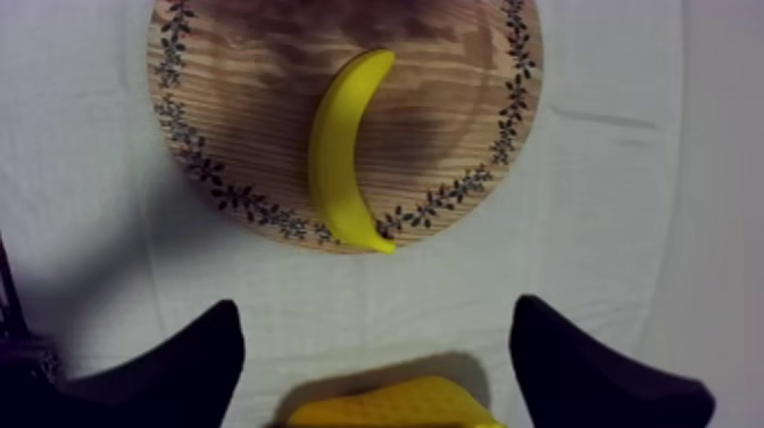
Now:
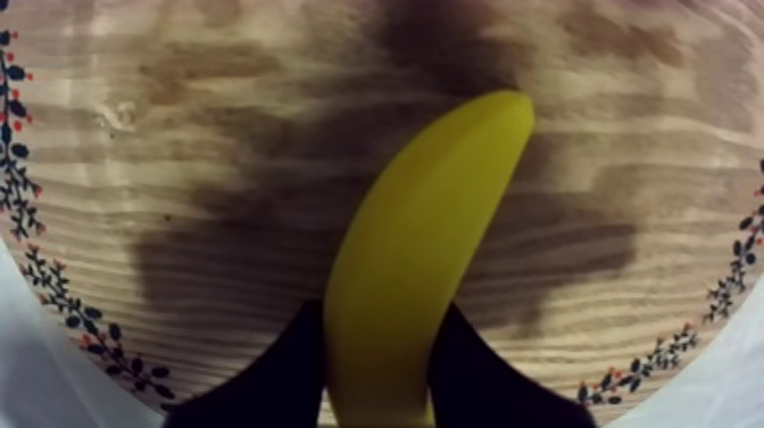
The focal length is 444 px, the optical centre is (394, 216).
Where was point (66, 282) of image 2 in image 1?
[182, 113]
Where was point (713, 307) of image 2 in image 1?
[495, 156]
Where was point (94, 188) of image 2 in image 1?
[214, 68]
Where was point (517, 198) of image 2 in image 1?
[386, 89]
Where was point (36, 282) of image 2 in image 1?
[162, 114]
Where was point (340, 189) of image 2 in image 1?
[320, 79]
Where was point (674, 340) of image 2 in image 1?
[476, 173]
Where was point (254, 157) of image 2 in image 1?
[288, 64]
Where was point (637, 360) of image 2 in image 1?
[456, 180]
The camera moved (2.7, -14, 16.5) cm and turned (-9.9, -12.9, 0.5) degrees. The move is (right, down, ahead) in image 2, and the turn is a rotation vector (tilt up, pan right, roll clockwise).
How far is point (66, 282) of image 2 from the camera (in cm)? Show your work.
Match in image 1: (182, 113)
Lens distortion: too large to triangulate
Estimated depth ≈ 11.8 cm
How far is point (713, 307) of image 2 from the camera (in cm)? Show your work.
Match in image 1: (495, 156)
Lens distortion: too large to triangulate
Estimated depth ≈ 13.8 cm
